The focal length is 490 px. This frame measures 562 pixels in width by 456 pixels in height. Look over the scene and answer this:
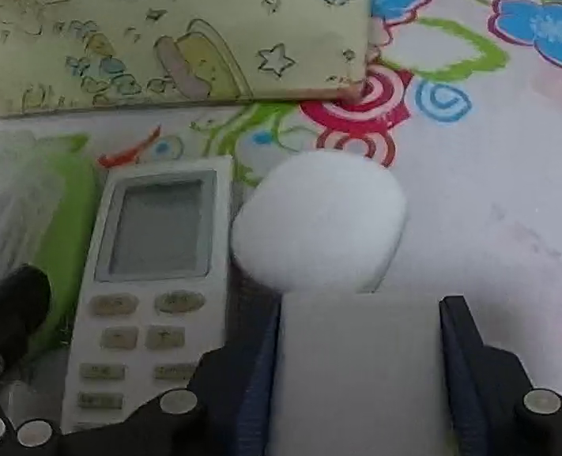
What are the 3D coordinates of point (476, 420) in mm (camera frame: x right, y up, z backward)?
(33, -34, -76)

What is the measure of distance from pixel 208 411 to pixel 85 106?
0.173 m

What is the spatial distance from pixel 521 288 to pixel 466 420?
68 mm

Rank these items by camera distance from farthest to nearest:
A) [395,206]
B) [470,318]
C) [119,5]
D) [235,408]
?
[119,5]
[395,206]
[470,318]
[235,408]

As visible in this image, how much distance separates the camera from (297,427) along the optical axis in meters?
0.097

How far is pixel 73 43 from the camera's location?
0.589 ft

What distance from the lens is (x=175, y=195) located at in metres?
0.151

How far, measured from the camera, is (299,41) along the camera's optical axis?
171mm

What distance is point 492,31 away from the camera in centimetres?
22.5

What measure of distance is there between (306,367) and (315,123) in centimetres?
11.3

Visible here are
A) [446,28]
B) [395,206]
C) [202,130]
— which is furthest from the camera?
[446,28]

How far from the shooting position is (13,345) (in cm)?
11.2

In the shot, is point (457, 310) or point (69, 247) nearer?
point (457, 310)

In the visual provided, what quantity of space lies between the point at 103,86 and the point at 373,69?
0.122 meters

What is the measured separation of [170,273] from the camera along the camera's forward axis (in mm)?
132

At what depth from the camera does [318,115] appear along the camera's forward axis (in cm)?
19.5

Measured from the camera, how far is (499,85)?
196mm

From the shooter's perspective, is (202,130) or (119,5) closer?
(119,5)

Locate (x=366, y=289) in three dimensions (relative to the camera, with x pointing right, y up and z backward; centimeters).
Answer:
(2.3, -1.7, -13.4)

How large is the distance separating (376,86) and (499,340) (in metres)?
0.123

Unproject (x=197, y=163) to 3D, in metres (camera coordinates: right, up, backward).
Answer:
(-0.028, 0.021, -0.159)

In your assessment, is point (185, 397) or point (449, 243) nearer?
point (185, 397)

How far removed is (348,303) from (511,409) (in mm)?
48
